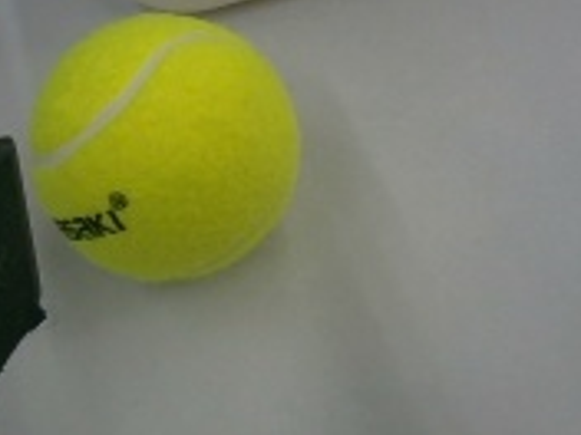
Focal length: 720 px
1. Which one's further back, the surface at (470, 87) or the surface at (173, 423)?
The surface at (470, 87)
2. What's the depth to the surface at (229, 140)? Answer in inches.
6 inches
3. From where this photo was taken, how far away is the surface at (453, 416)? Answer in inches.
7 inches
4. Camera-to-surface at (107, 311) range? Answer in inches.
8 inches
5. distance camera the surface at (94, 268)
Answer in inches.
8 inches
